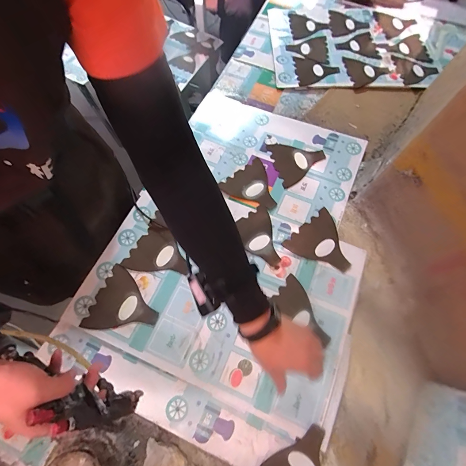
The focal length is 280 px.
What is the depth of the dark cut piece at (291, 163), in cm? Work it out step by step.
Opposite edges: (270, 157), (325, 157)
Real size ≈ 14.1 cm
Size in pixels = 325 − 270 = 55 px
Depth = focal length × real size ÷ size in pixels = 280 × 14.1 ÷ 55 = 71.8 cm
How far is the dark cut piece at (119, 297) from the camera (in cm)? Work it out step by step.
Opposite edges: (81, 319), (157, 319)
Real size ≈ 15.3 cm
Size in pixels = 157 − 81 = 76 px
Depth = focal length × real size ÷ size in pixels = 280 × 15.3 ÷ 76 = 56.4 cm
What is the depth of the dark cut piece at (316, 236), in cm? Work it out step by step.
Opposite edges: (302, 224), (343, 272)
Real size ≈ 13.8 cm
Size in pixels = √((343 − 302)² + (272 − 224)²) = 63 px
Depth = focal length × real size ÷ size in pixels = 280 × 13.8 ÷ 63 = 61.3 cm
